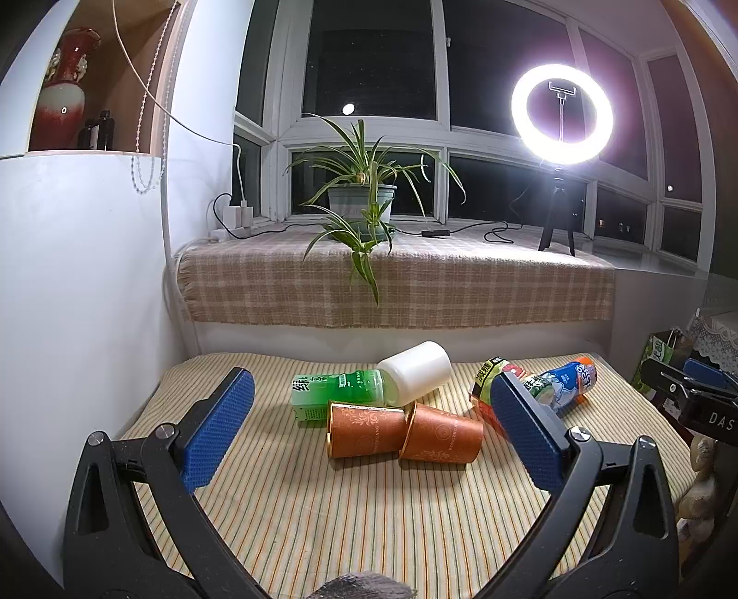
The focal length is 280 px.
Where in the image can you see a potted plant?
[362,202]

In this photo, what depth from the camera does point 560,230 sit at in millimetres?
1209

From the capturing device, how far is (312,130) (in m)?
1.038

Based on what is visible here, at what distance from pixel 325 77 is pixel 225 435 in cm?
135.8

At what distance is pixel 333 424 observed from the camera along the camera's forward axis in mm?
264

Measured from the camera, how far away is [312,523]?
7.91 inches

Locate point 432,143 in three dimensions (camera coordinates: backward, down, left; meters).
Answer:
(-1.071, -0.634, -0.268)

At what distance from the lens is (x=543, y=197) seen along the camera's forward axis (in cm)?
117.5

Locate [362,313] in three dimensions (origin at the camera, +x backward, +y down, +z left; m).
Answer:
(-0.486, 0.037, 0.012)

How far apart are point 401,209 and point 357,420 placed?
1.060 meters

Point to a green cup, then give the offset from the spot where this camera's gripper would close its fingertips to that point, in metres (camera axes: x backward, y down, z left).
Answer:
(341, 392), offset (-0.198, 0.087, 0.033)

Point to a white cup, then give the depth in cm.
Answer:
(415, 373), 36.4 cm

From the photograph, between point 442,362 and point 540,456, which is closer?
point 540,456

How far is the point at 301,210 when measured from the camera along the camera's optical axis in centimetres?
119.6

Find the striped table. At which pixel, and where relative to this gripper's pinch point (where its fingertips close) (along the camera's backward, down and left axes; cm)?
[369, 529], offset (-6.8, 19.0, 0.0)

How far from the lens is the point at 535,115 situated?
0.489 metres

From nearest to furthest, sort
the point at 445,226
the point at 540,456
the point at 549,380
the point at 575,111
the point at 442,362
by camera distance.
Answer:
the point at 540,456 → the point at 549,380 → the point at 442,362 → the point at 575,111 → the point at 445,226

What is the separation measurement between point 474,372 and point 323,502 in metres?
0.343

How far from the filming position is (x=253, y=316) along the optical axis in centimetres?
48.3

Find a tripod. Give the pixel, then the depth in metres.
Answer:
[560, 115], 0.454 metres

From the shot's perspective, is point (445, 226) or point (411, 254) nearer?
point (411, 254)

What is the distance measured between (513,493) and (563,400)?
0.521 ft

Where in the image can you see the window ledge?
(396, 281)
